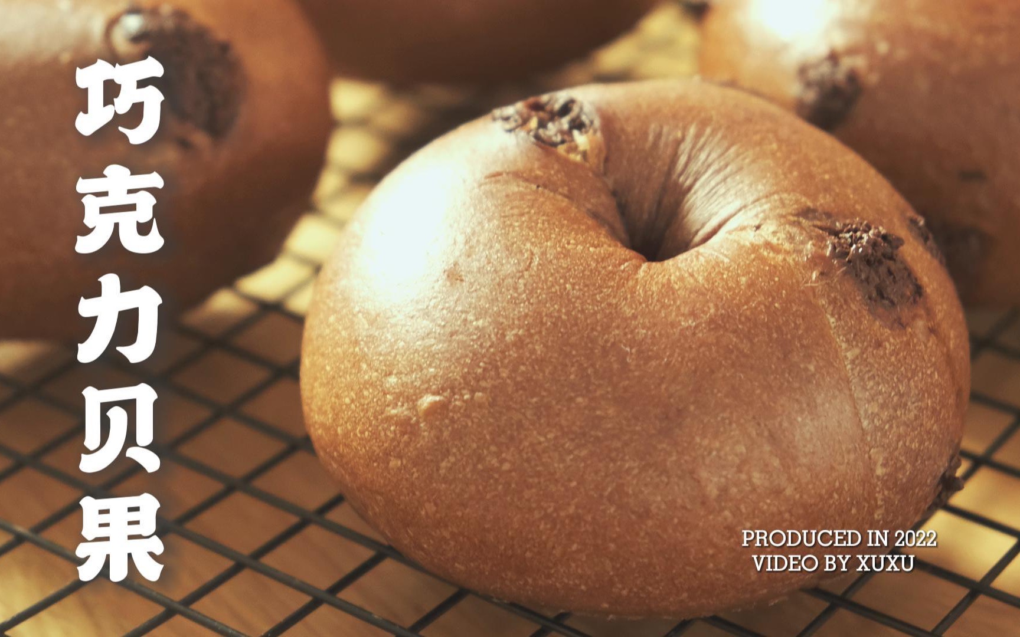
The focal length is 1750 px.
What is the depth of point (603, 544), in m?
0.25
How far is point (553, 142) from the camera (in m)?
0.28
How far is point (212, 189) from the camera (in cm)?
32.0
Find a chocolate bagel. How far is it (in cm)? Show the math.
Location: (633, 352)
Endpoints: (306, 367), (964, 331)
Span in the image = √((964 − 306)² + (367 − 331)²) = 659 px
Actual span ≈ 9.7 cm
Distance = focal length × actual span / span in the image = 1750 × 9.7 / 659 = 25.8 cm
